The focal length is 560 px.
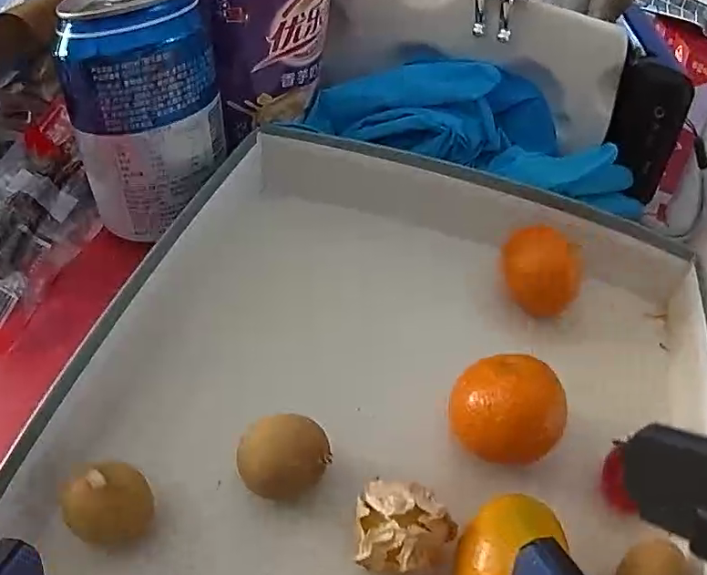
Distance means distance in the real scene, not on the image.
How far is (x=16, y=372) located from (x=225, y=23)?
0.17m

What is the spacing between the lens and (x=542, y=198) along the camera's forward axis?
0.750 ft

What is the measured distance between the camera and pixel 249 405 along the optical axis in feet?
0.60

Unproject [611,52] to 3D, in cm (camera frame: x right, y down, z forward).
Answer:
(12.8, -11.8, 23.7)

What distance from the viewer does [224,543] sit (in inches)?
5.88

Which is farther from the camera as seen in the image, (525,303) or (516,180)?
(516,180)

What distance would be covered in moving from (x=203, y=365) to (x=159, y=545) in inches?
2.68

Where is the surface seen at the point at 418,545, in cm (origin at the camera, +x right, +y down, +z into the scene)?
(1.8, 6.4, 13.0)

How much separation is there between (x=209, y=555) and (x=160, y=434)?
0.05 meters

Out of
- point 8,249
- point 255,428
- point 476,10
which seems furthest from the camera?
point 476,10

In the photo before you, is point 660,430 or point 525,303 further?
point 525,303

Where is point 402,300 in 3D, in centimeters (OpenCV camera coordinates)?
(1.9, 0.5, 22.3)

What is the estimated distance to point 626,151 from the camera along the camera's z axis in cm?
27.0

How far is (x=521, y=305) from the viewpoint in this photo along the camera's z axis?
0.717 ft

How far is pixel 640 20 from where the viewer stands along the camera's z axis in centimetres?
29.6

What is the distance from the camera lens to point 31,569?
86 millimetres

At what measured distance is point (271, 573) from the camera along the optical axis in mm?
144

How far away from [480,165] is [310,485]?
0.17 metres

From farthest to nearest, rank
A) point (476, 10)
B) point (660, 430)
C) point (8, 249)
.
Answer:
point (476, 10), point (8, 249), point (660, 430)

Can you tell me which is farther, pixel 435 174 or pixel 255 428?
pixel 435 174

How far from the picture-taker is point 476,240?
0.25 m

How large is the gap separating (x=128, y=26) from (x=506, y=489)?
203mm

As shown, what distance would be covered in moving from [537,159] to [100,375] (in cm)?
20.6
